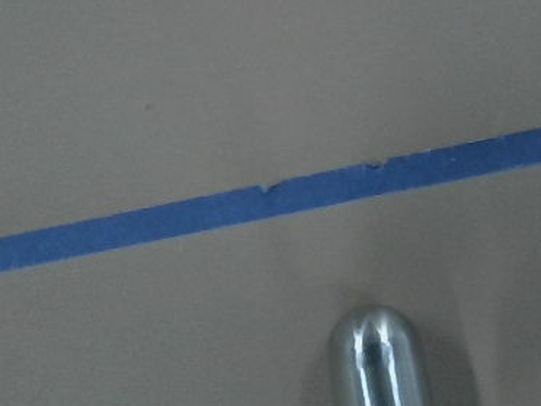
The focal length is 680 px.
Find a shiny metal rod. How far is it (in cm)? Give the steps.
Location: (381, 392)
Edge pixels: (336, 401), (426, 386)
Span in pixels = sqrt((426 - 336)^2 + (401 - 386)^2) = 91 px
Physical span ≈ 2.4 cm
Depth = focal length * physical span / span in pixels = 680 * 2.4 / 91 = 17.9 cm
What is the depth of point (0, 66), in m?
0.201
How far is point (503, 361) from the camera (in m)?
0.180
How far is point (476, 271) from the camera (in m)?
0.184
